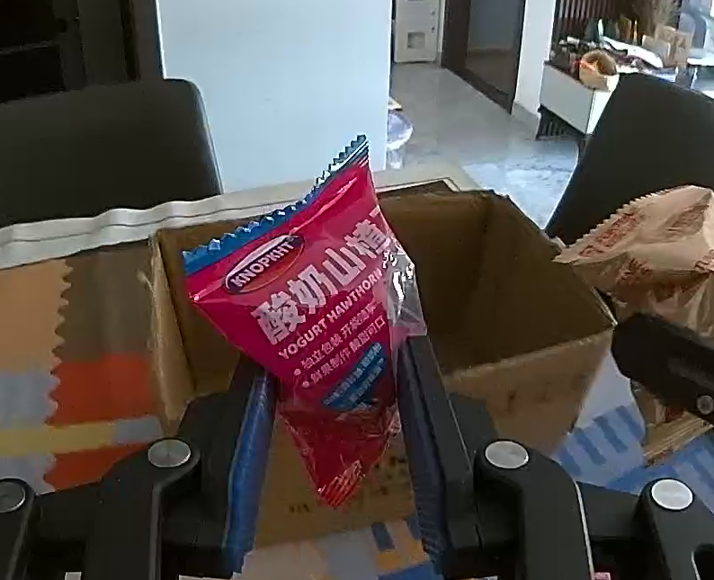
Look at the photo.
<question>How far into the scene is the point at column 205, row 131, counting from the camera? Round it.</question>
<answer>29 inches.</answer>
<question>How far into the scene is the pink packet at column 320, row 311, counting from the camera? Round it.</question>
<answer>4 inches.</answer>
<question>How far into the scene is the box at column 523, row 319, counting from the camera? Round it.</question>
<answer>14 inches.</answer>
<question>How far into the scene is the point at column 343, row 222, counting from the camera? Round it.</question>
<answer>5 inches.</answer>
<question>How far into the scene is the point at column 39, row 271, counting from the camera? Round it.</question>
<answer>21 inches.</answer>
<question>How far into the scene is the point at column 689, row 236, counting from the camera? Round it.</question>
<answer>6 inches.</answer>
